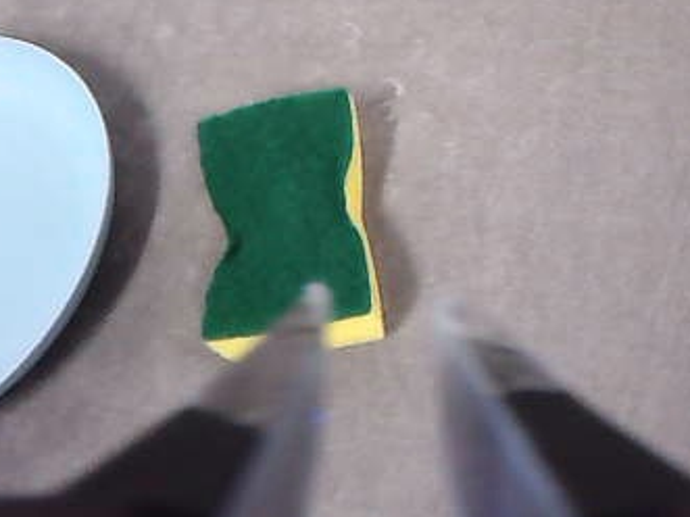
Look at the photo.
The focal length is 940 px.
- the cloth at x=288, y=219 forward separation from the gripper tips along the tool axis: 214mm.
- left/right shift for the cloth at x=288, y=219: Left 36mm.
